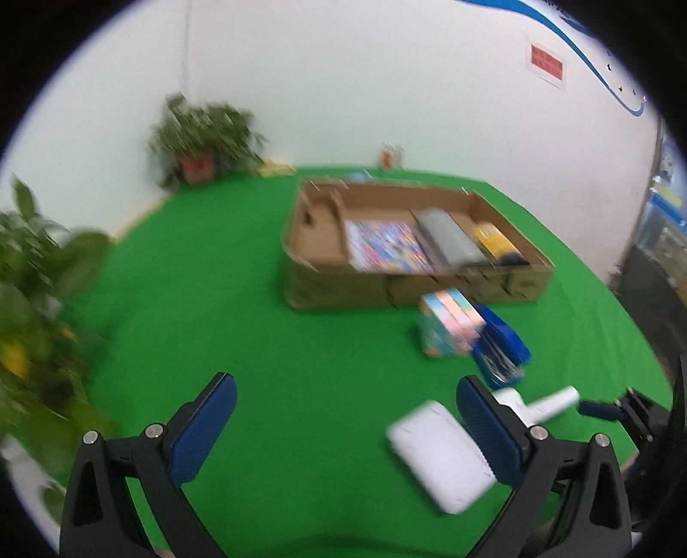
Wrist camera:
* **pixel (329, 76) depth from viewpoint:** 75 centimeters.
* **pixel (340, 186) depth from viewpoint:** 58 centimeters.
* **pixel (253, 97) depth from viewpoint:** 79 centimeters.
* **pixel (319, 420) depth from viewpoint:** 25 centimeters.
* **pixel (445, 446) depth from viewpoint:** 20 centimeters.
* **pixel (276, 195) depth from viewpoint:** 73 centimeters.
